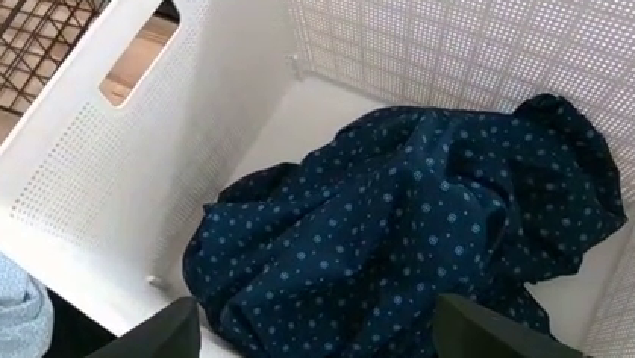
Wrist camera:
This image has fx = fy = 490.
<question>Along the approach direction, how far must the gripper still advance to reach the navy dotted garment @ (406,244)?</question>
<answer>Around 174 millimeters to go.</answer>
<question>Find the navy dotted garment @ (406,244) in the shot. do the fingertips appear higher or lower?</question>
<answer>In the shot, the fingertips appear lower than the navy dotted garment @ (406,244).</answer>
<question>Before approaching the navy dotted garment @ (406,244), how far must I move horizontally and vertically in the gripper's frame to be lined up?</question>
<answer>To line the gripper up with the navy dotted garment @ (406,244) in its own frame, it should move 64 millimeters to the right and 55 millimeters down.</answer>
